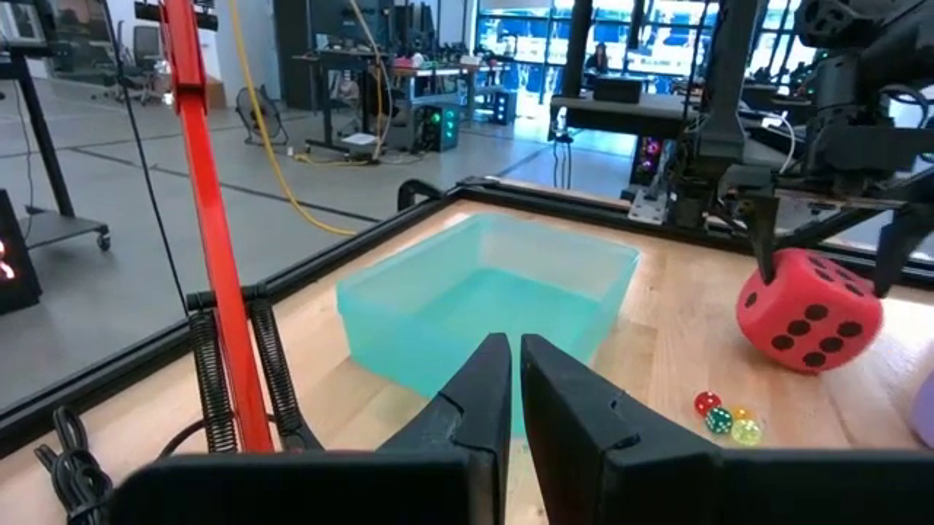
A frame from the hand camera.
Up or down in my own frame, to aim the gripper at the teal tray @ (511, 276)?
down

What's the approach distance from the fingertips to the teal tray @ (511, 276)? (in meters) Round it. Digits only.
0.42

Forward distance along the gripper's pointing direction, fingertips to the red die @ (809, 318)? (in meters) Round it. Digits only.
0.26

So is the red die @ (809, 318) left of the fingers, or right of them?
right

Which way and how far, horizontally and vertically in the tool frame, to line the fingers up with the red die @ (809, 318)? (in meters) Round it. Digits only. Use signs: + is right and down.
(0.27, 0.12)

